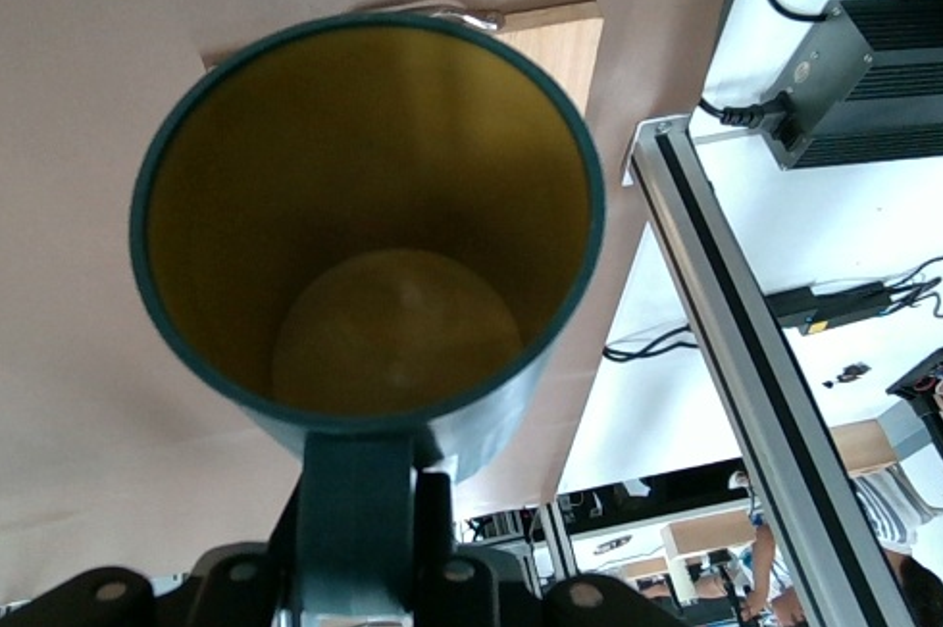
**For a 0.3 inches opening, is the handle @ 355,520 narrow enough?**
no

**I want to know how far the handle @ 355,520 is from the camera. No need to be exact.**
12 centimetres

